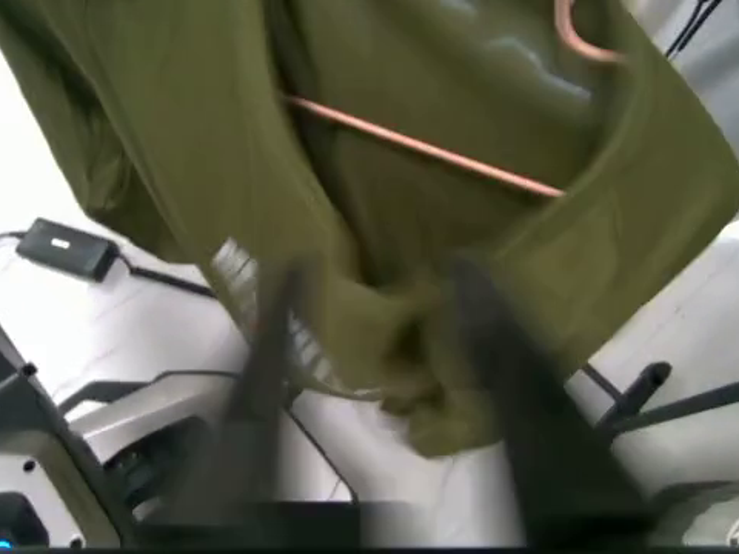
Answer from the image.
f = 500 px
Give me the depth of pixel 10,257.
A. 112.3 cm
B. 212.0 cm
A.
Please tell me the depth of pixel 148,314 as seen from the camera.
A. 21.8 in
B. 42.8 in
B.
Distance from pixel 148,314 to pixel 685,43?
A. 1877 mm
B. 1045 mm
B.
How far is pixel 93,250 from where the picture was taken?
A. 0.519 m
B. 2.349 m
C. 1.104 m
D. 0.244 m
C.
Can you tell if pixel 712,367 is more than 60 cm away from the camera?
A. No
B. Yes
B.
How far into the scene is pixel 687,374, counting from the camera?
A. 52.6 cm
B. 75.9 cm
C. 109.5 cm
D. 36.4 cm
C.
